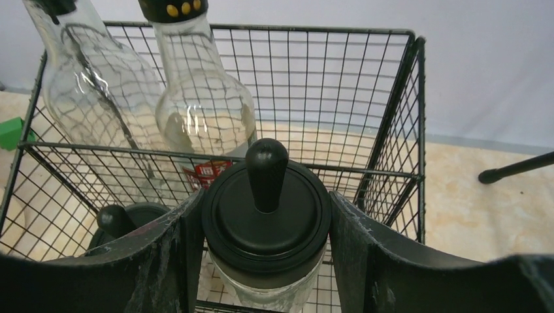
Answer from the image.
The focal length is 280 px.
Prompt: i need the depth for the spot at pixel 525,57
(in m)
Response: 0.351 m

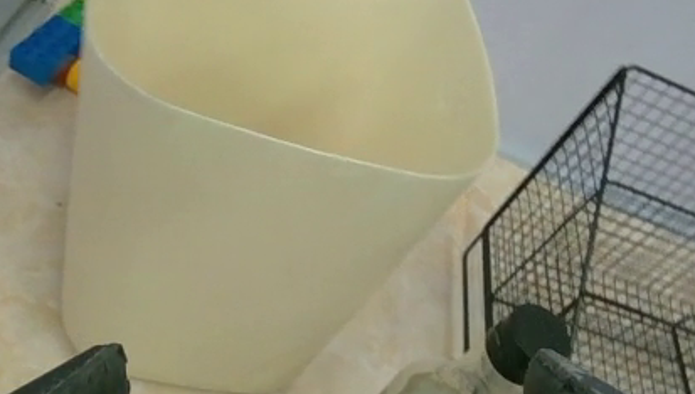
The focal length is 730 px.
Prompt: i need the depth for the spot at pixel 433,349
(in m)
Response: 0.610 m

